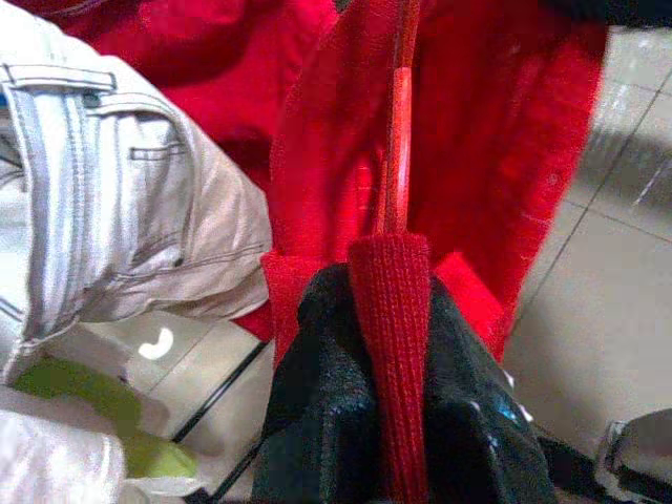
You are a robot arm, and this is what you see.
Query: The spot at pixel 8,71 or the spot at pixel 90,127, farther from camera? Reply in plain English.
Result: I think the spot at pixel 90,127.
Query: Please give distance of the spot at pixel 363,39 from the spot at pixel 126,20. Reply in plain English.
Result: 28.9 cm
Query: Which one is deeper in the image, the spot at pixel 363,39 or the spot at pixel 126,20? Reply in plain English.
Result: The spot at pixel 126,20 sits farther back.
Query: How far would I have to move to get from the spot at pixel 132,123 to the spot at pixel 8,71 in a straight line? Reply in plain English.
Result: I'd say 6.4 cm.
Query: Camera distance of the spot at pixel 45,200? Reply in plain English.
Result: Estimated at 23.2 cm.
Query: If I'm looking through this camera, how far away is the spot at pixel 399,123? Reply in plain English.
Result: Somewhere near 8.3 cm.
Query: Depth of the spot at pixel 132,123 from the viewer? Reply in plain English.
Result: Estimated at 25.7 cm.
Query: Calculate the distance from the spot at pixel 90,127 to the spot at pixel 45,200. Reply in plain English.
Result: About 4.7 cm.
